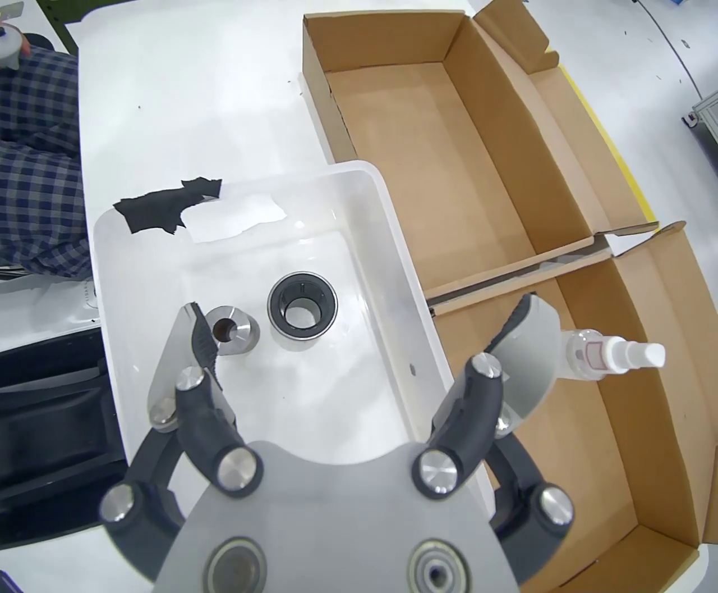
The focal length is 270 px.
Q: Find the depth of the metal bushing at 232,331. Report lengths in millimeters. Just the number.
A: 218
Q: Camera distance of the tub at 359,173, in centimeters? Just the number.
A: 20.0
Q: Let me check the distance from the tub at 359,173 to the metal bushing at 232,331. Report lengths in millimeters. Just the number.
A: 160
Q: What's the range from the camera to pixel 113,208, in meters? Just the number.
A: 0.162
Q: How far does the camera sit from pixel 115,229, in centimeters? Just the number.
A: 17.1
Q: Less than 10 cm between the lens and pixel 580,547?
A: no
